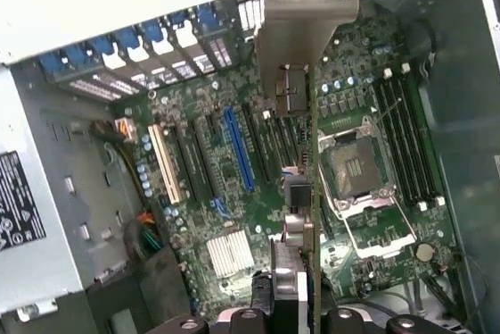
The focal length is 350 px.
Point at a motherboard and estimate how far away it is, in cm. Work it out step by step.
Position in the image: (216, 152)
Edge pixels: (156, 220), (428, 134)
Size in the image = √((428 − 156)² + (220 − 134)²) = 285 px
Actual size ≈ 31.0 cm
Distance = focal length × actual size ÷ size in the image = 350 × 31.0 ÷ 285 = 38.1 cm
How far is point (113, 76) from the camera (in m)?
0.305
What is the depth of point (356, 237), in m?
0.391
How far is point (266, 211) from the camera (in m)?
0.389
